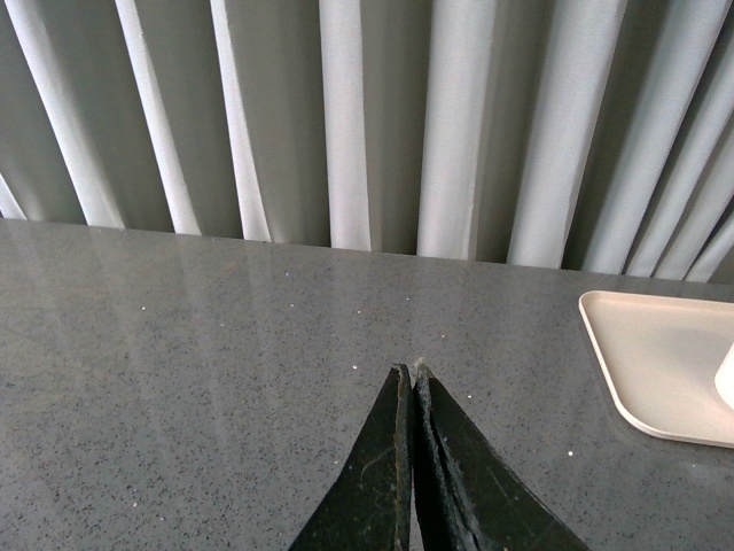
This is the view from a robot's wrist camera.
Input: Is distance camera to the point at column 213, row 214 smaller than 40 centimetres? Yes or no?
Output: No.
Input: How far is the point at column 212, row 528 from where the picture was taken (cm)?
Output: 31.9 centimetres.
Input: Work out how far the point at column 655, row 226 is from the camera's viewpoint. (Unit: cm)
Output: 58.1 centimetres.
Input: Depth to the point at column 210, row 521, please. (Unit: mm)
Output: 323 millimetres.
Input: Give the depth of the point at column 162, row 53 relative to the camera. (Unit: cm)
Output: 55.6 centimetres.
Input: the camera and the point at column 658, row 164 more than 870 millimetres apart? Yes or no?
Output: No.
